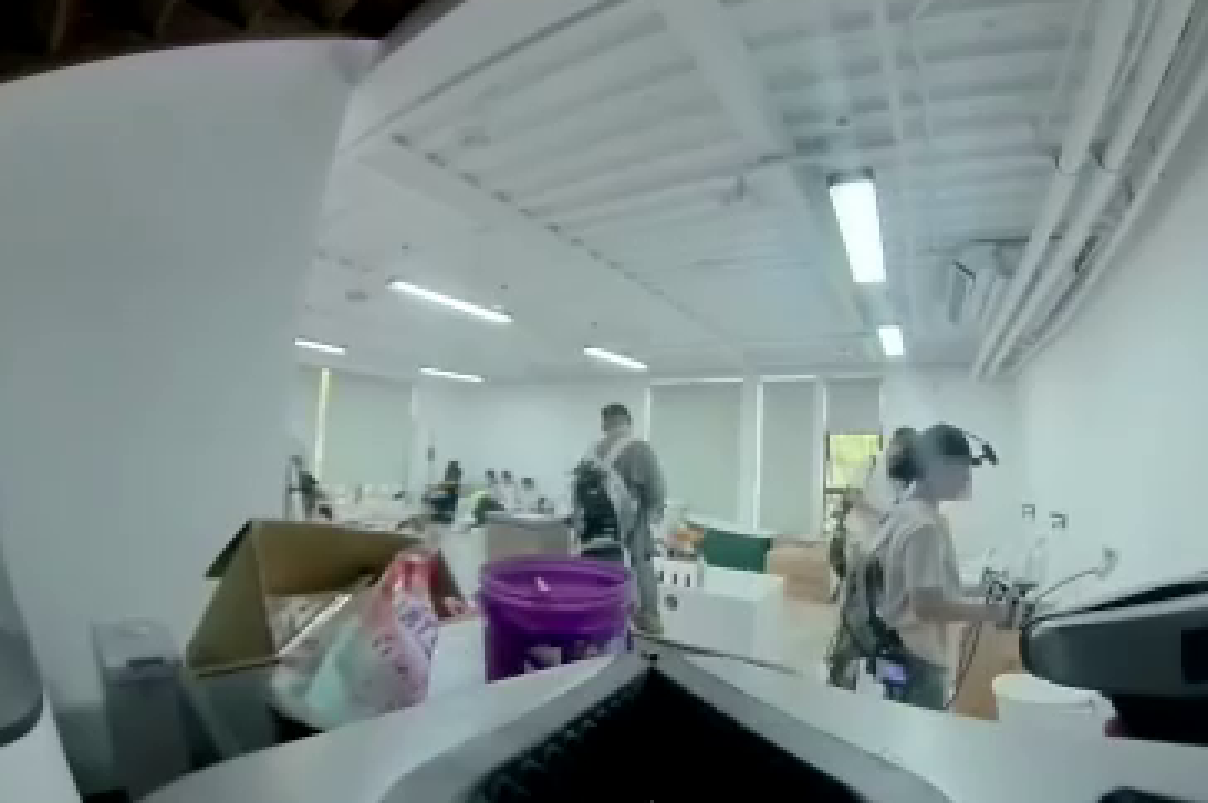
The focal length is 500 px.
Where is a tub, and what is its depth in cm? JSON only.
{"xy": [555, 618], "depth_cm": 43.2}
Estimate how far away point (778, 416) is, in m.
5.289
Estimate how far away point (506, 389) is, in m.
5.059
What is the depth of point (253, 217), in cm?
120.6
